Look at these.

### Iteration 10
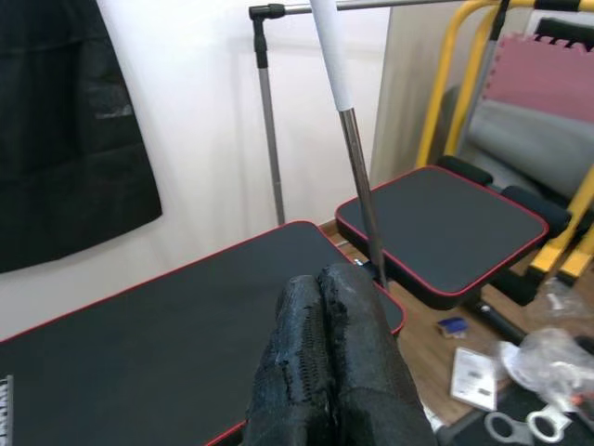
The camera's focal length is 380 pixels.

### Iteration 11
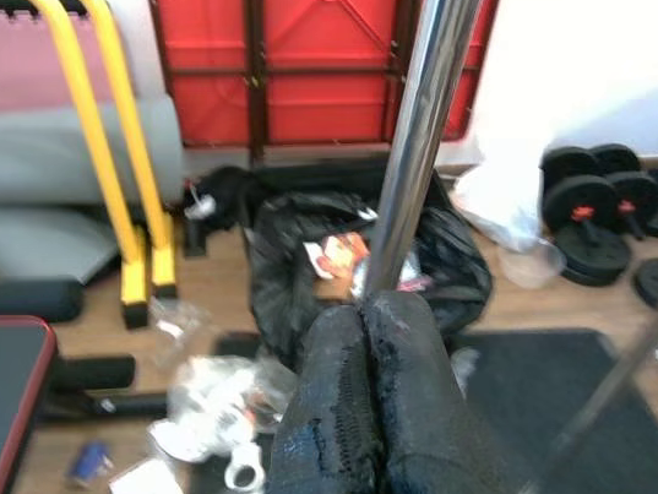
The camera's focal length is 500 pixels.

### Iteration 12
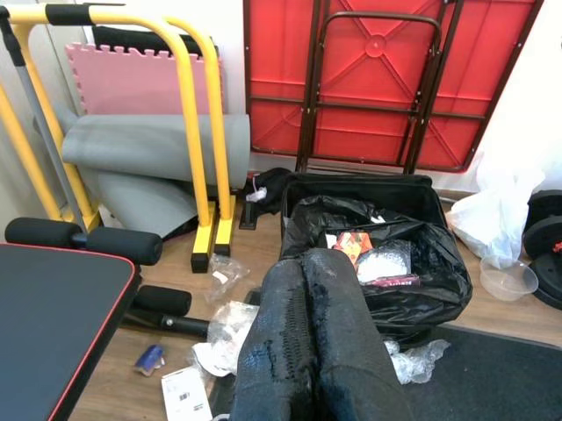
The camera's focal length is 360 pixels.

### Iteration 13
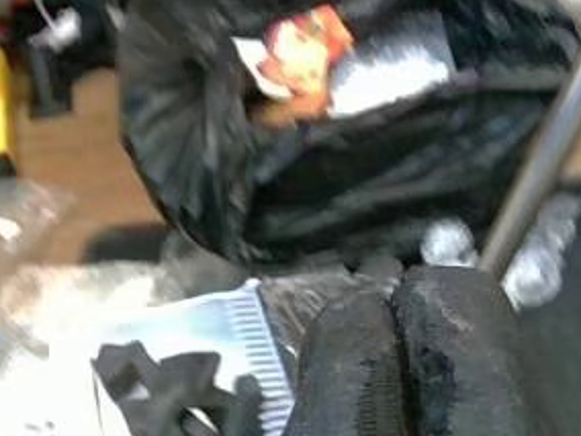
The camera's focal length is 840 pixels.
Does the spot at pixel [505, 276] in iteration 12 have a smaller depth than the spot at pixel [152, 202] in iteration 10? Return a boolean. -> false
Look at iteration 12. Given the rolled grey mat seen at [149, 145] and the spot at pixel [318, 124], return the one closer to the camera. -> the rolled grey mat seen at [149, 145]
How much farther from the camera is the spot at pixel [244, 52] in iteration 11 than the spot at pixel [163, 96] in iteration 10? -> 42.0 cm
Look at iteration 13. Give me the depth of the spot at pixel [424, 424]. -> 7.2 cm
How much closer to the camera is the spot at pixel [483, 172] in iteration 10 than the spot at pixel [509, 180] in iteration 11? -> 60.2 cm
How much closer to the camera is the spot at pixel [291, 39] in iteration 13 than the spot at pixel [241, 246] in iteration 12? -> 30.6 cm
